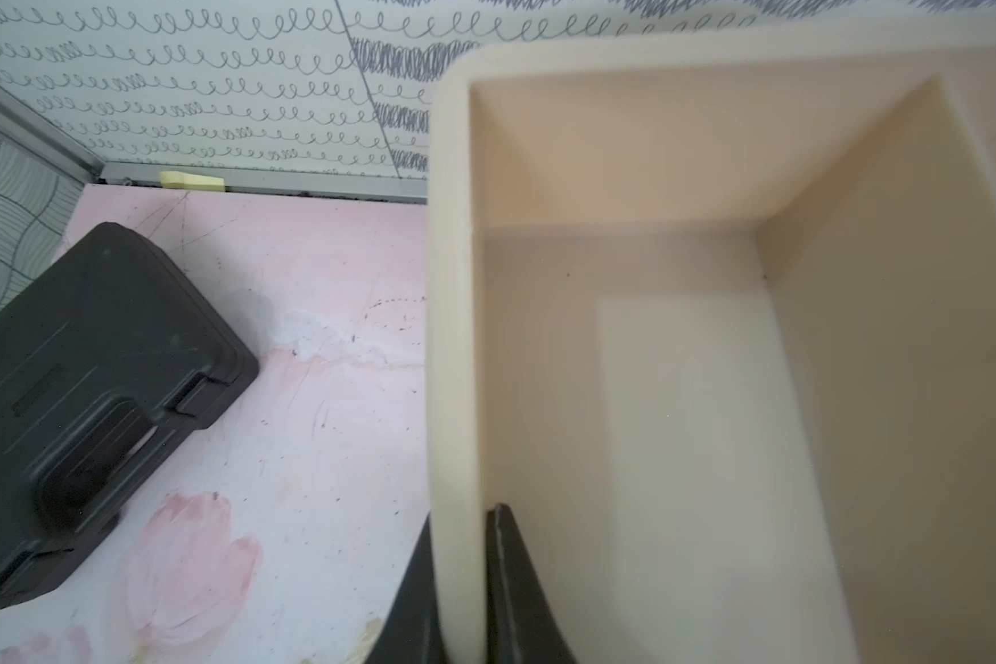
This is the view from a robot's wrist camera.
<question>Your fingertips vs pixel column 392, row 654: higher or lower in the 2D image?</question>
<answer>higher</answer>
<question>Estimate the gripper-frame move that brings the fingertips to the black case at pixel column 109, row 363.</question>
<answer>left: 28.1cm; down: 8.0cm; forward: 18.9cm</answer>
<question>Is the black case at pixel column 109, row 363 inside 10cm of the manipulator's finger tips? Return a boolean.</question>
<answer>false</answer>
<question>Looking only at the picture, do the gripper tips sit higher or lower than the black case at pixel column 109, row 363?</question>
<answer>lower</answer>
